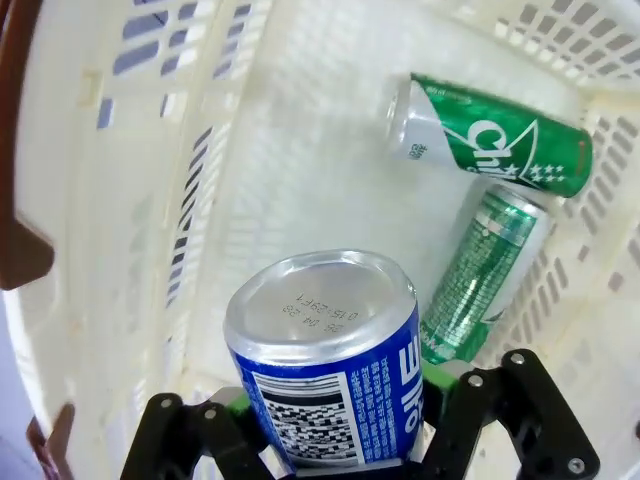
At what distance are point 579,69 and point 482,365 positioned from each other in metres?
0.225

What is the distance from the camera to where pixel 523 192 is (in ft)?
0.778

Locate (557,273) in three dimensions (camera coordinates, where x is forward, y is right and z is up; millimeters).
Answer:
(203, 156, -18)

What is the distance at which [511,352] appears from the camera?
4.11 inches

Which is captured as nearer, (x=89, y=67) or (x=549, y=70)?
(x=89, y=67)

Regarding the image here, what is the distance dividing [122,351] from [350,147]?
7.42 inches

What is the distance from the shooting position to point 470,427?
0.078 metres

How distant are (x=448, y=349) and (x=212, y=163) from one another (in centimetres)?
20.8

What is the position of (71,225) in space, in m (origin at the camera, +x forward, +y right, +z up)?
(0.091, -0.075, 0.006)

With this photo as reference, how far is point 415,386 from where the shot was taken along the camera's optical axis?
0.096 meters

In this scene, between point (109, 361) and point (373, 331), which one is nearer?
point (373, 331)

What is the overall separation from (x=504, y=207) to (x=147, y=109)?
20.5cm

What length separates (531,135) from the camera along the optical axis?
176 millimetres

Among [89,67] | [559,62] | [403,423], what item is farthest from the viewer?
[559,62]

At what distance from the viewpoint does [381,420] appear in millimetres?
90

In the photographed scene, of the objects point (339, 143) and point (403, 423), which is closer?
point (403, 423)

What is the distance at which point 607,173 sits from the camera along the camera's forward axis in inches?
6.79

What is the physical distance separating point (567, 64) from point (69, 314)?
289mm

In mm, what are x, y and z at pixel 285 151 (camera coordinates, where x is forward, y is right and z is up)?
(244, -24, 65)

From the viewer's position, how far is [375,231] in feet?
0.857

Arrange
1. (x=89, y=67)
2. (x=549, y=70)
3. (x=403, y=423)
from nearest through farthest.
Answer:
1. (x=89, y=67)
2. (x=403, y=423)
3. (x=549, y=70)

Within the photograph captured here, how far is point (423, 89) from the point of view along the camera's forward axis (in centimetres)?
17.8

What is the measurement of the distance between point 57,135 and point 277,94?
0.585ft
